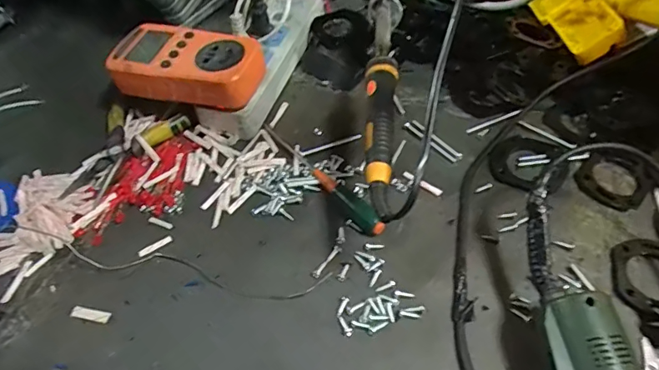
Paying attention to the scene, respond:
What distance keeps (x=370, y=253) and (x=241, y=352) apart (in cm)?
11.4

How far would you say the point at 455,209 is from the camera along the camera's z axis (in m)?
0.37

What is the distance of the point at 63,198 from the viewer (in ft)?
1.25

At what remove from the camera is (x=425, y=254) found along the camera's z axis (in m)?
0.35

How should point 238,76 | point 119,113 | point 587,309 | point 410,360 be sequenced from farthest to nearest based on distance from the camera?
point 119,113 > point 238,76 > point 410,360 > point 587,309

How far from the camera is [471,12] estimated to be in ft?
1.66

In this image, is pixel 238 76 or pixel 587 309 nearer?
pixel 587 309

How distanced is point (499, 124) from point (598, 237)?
0.13 m

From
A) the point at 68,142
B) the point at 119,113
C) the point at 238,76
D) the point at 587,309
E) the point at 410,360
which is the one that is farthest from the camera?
the point at 68,142

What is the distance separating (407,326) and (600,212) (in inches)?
7.07

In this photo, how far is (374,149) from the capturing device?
0.32 metres

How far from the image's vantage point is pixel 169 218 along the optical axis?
37.8 centimetres

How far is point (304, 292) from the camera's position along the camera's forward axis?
1.077ft

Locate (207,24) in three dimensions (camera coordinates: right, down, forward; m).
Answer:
(-0.148, -0.194, 0.564)

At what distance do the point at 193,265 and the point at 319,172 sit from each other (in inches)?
4.94

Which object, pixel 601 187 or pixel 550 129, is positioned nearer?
pixel 601 187

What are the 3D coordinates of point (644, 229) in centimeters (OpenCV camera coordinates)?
(23.7, 3.4, 35.2)

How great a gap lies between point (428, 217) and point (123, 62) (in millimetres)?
287

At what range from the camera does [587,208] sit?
36.2cm

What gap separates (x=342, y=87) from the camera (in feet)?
1.52

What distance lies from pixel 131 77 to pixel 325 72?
185 millimetres

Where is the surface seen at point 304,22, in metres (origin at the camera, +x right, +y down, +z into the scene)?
(-0.026, -0.172, 0.494)

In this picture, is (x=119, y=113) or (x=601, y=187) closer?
(x=601, y=187)
